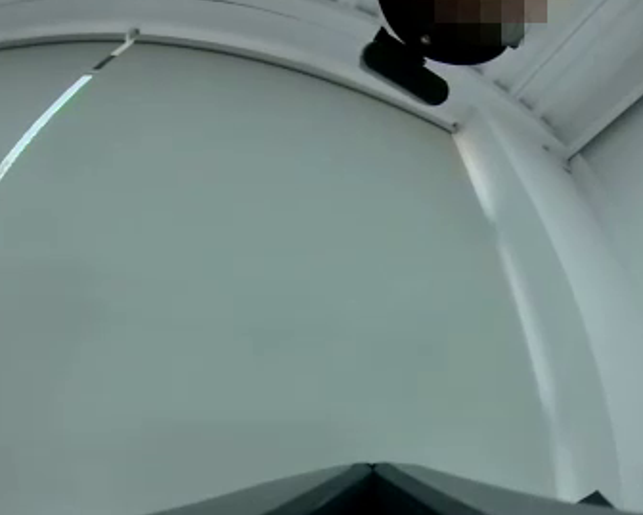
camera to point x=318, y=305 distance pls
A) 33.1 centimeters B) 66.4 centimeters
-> B)
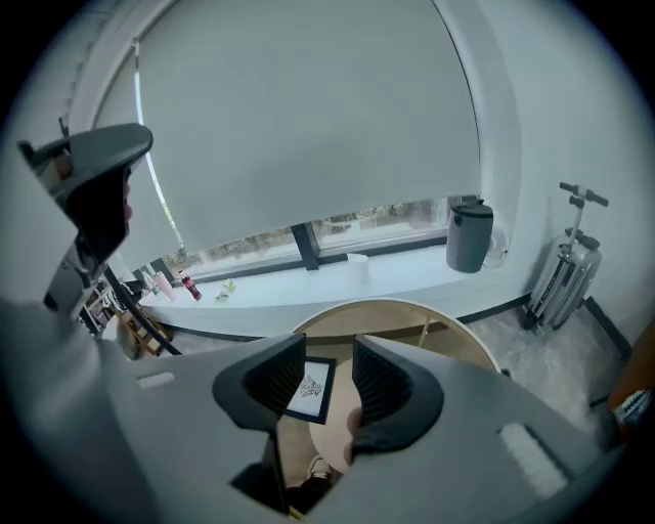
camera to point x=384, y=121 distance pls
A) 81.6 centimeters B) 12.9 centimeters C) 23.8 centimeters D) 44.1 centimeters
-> D)
